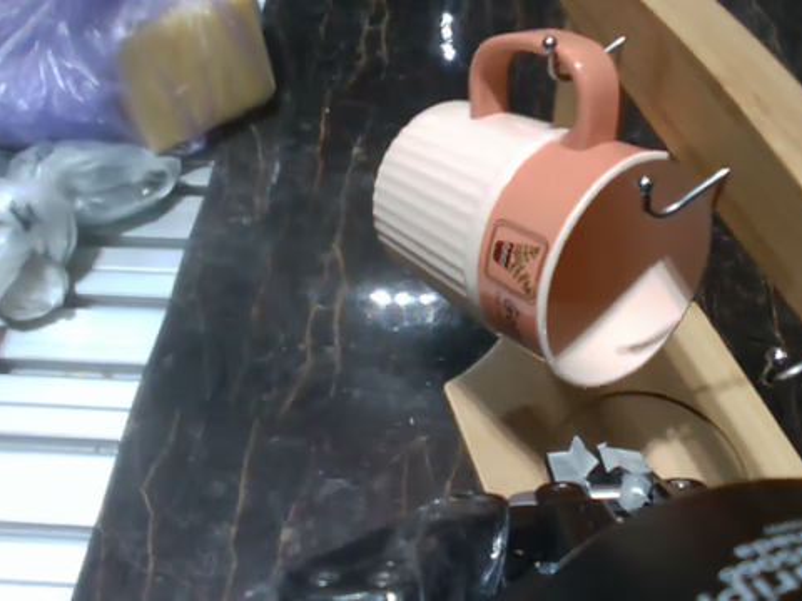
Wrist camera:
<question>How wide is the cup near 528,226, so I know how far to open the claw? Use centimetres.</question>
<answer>Around 8.2 centimetres, I'd say.</answer>
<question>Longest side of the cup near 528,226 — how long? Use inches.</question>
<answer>I'd guess 4.8 inches.</answer>
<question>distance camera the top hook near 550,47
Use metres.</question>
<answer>It's about 0.232 metres away.</answer>
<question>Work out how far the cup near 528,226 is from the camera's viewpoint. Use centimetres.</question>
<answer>Close to 23.5 centimetres.</answer>
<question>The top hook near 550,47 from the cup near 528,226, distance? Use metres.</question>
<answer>Estimated: 0.055 metres.</answer>
